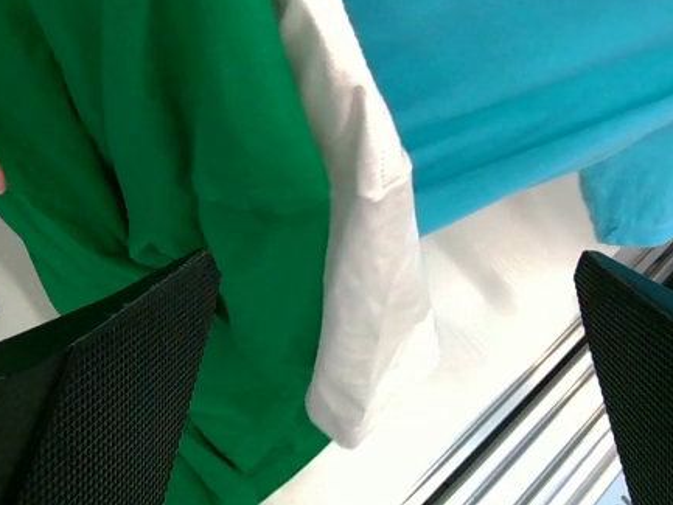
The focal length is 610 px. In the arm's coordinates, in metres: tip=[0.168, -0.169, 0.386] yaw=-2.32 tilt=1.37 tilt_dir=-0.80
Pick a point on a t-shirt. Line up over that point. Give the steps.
T-shirt: pixel (89, 19)
Where the gripper would land: (283, 435)
Offset right in the picture ~ -0.114 m
Offset up in the picture ~ 0.126 m
Picture right, in the arm's axes = (cos(yaw), sin(yaw)) = (cos(-2.32), sin(-2.32)) = (-0.681, -0.732)
Picture up, in the arm's axes = (-sin(yaw), cos(yaw)) = (0.732, -0.681)
Move = offset right * picture right + offset up * picture up = -0.114 * (-0.681, -0.732) + 0.126 * (0.732, -0.681) = (0.170, -0.002) m
Goal = tip + move = (0.168, -0.169) + (0.170, -0.002) = (0.338, -0.171) m
Length of the move = sqrt(0.170**2 + (-0.002)**2) = 0.170 m
Already lined up (within 0.02 m)? 0.170 >= 0.02, so no
